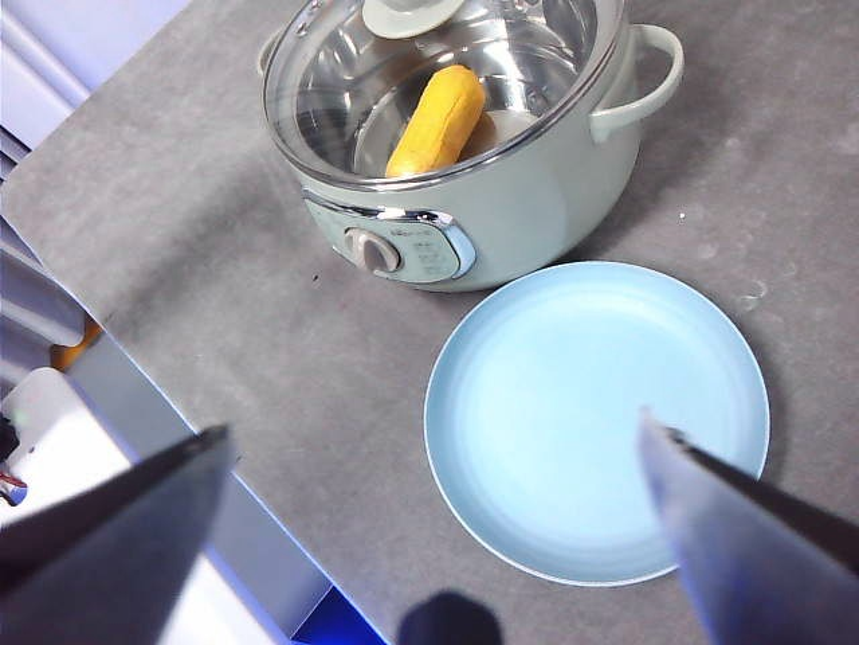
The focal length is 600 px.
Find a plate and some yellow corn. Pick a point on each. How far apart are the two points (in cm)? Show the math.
Plate: pixel (544, 379), depth ≈ 39.9 cm
Yellow corn: pixel (451, 101), depth ≈ 42.8 cm
Gap in the image plane ≈ 20.3 cm
Depth gap = 42.8 - 39.9 = 2.9 cm
Total distance = √(gap in the image plane² + depth gap²) = √(20.3² + 2.9²) = 20.5 cm
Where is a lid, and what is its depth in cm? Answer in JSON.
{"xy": [344, 86], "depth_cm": 46.8}
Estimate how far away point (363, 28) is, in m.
0.460
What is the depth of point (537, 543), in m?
0.082
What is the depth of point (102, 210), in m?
0.637
